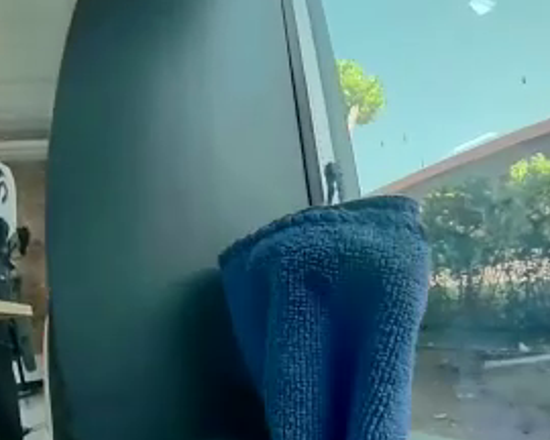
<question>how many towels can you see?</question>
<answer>just one</answer>
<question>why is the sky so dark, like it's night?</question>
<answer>it isn't, the sky is bright and blue</answer>
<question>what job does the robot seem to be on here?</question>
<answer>It looks like it's wiping a window with a cloth.</answer>
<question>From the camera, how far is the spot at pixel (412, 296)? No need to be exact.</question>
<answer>7 cm, roughly.</answer>
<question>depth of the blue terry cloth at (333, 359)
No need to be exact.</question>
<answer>Roughly 7 cm from the viewpoint.</answer>
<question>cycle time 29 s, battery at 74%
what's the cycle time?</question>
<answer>29 s</answer>
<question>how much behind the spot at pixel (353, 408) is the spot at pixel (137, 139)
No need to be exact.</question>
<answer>About 7 cm further away.</answer>
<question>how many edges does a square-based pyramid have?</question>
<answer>eight</answer>
